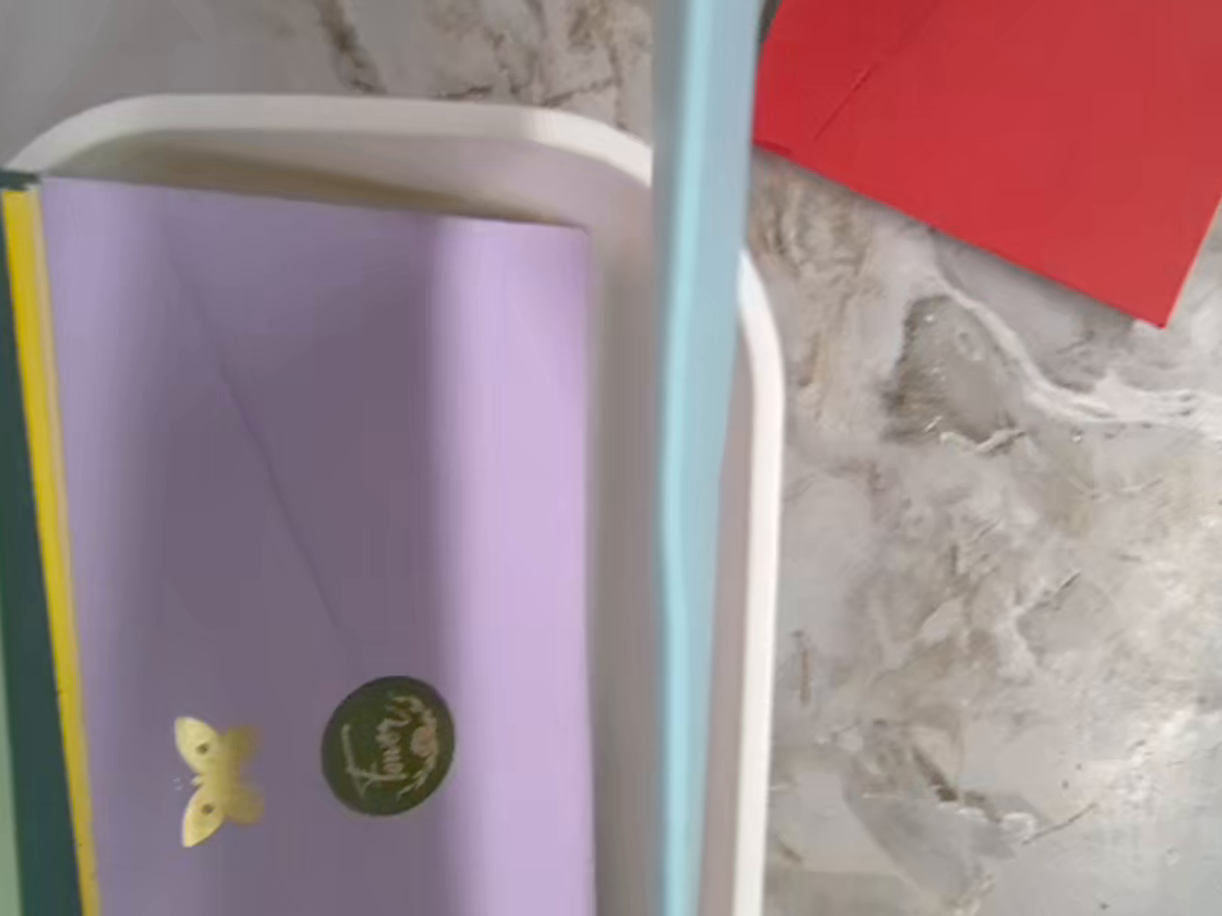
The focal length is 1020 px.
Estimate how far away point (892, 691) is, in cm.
26.1
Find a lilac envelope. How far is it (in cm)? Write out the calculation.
Position in the image: (323, 375)
Endpoints: (84, 751), (589, 729)
Span in the image = √((589 - 84)² + (751 - 729)²) = 505 px
True span ≈ 10.6 cm
Depth = focal length × true span / span in the image = 1020 × 10.6 / 505 = 21.4 cm
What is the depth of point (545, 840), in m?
0.245
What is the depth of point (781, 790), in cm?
26.6
